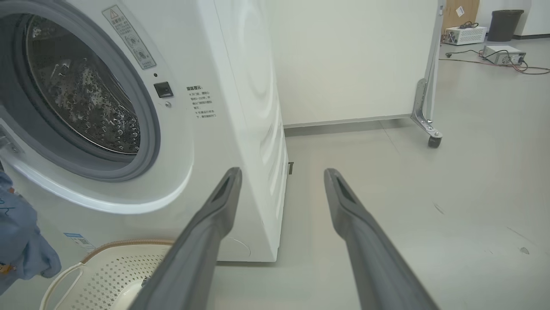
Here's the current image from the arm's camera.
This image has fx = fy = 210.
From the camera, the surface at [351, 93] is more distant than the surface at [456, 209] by 30.0 centimetres.
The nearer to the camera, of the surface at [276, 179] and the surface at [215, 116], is the surface at [215, 116].
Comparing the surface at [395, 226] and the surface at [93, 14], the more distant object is the surface at [395, 226].
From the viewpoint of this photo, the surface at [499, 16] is 198.9 centimetres away.
